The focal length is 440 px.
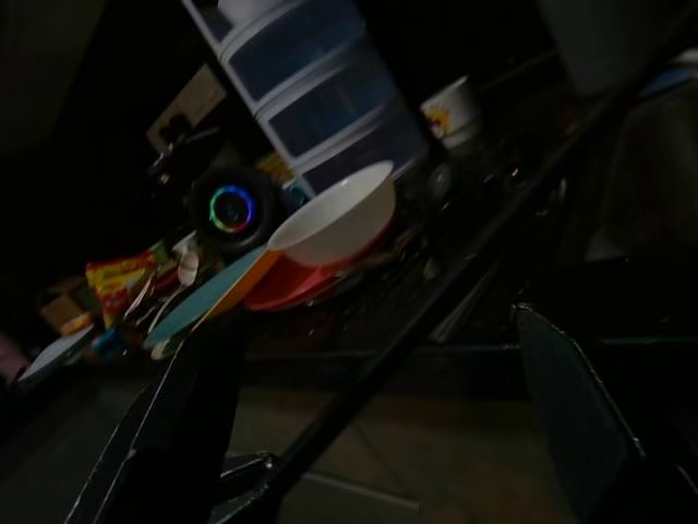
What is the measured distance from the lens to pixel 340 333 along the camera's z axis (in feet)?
1.241

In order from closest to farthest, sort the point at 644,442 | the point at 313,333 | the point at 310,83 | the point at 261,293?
the point at 644,442 → the point at 313,333 → the point at 261,293 → the point at 310,83

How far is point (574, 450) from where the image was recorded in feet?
0.259

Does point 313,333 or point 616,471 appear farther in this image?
point 313,333

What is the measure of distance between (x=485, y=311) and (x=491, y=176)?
9.18 inches

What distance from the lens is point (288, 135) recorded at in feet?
2.369

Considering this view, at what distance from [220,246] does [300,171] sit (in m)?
0.188

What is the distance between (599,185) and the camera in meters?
0.377

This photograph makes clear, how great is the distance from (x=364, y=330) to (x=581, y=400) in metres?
0.287

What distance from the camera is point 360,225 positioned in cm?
43.2

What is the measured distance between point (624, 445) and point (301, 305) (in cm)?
42.9

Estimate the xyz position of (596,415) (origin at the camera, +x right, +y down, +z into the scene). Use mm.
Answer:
(41, 27, 72)

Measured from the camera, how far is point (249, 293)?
53.8 centimetres

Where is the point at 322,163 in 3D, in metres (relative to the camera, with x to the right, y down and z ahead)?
(-0.043, -0.141, 0.712)

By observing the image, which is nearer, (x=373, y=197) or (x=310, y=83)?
(x=373, y=197)

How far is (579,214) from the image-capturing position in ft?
1.085

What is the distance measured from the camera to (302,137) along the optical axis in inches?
28.01

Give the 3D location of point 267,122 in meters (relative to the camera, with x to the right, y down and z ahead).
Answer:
(-0.133, -0.210, 0.725)

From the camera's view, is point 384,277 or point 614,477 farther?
point 384,277

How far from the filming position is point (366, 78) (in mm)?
693

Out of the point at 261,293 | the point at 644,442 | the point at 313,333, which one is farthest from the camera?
the point at 261,293

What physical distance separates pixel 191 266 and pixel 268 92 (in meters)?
0.547

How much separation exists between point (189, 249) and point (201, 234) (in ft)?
1.397
